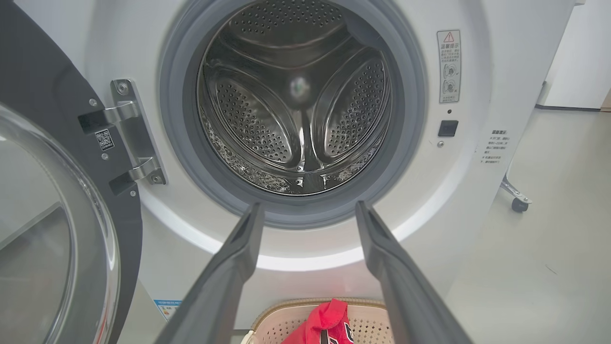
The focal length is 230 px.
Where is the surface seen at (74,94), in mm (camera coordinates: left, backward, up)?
(212, -202, 82)

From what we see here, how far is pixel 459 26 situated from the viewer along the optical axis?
0.726 ft

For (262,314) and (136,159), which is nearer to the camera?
(136,159)

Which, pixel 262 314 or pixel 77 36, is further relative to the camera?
pixel 262 314

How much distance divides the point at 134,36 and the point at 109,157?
4.95 inches

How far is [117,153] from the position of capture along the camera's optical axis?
25.0cm

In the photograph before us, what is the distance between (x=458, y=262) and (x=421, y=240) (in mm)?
90

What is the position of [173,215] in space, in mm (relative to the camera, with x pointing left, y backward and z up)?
(189, -330, -45)

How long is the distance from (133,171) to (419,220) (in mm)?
379

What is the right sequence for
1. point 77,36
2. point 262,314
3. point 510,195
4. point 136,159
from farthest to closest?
1. point 510,195
2. point 262,314
3. point 136,159
4. point 77,36

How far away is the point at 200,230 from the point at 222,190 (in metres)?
0.078

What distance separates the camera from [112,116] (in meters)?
0.246

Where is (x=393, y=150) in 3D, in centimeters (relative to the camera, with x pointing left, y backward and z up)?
(-10.9, -29.5, 4.2)

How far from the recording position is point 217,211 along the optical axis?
339 millimetres

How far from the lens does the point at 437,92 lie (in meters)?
0.255

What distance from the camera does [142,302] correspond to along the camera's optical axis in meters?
0.454

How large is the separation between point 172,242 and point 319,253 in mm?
224

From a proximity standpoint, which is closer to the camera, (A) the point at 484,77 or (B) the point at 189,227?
(A) the point at 484,77

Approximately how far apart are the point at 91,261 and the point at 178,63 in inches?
8.23

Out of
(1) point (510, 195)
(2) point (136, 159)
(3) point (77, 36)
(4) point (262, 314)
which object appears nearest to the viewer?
(3) point (77, 36)

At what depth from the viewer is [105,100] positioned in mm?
248

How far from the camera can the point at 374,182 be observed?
318mm

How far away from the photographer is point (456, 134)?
276mm
